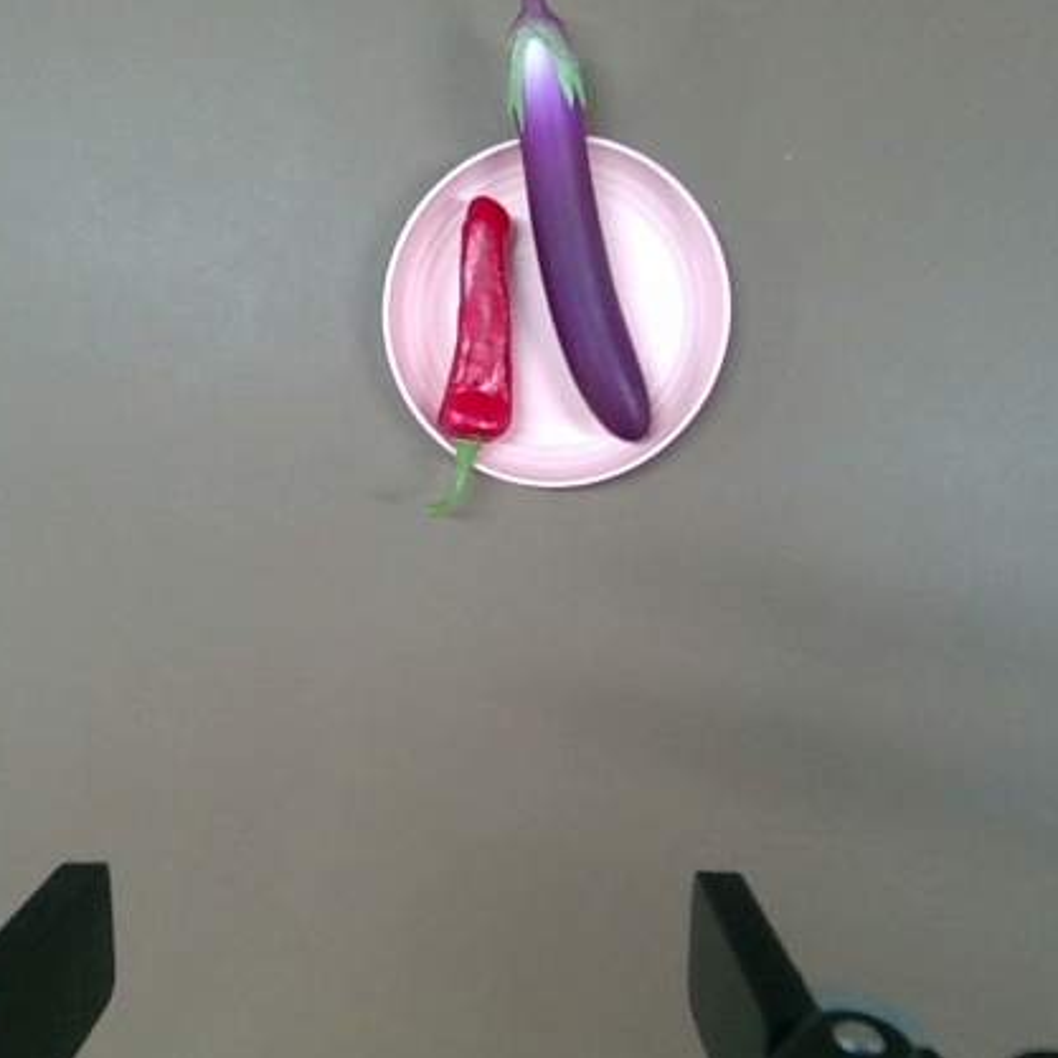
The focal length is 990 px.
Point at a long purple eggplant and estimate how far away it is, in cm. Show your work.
Position in the image: (544, 90)
Opposite edges: (531, 213), (595, 199)
Apparent size = √((595 − 531)² + (213 − 199)²) = 66 px
True size ≈ 3.5 cm
Depth = focal length × true size ÷ apparent size = 990 × 3.5 ÷ 66 = 52.5 cm
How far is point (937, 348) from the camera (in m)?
0.576
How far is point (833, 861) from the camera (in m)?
0.626
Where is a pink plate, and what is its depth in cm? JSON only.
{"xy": [663, 242], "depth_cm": 56.1}
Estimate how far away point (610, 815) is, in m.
0.631
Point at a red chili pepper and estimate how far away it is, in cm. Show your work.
Position in the image: (475, 407)
Opposite edges: (465, 487), (502, 208)
Apparent size = √((502 − 465)² + (487 − 208)²) = 281 px
True size ≈ 15.9 cm
Depth = focal length × true size ÷ apparent size = 990 × 15.9 ÷ 281 = 56.0 cm
